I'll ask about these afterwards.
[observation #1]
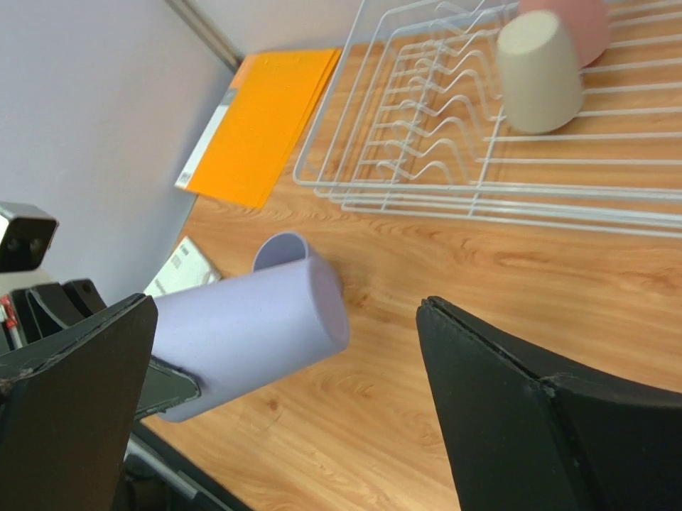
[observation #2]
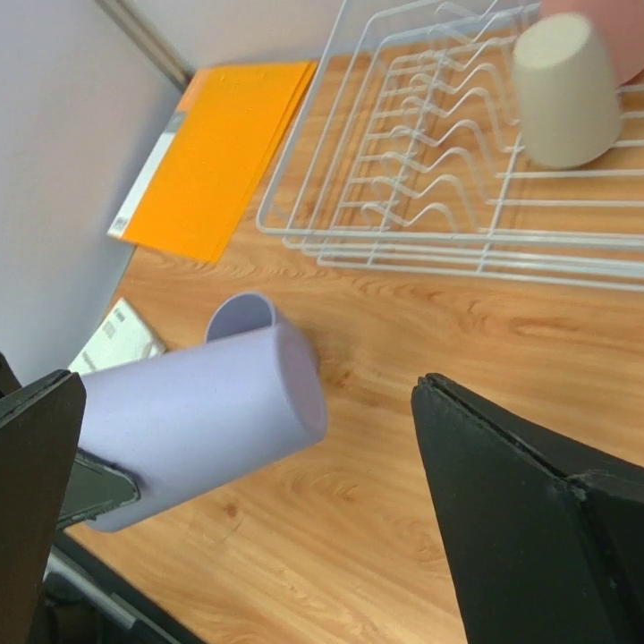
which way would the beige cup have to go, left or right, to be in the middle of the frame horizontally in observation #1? Left.
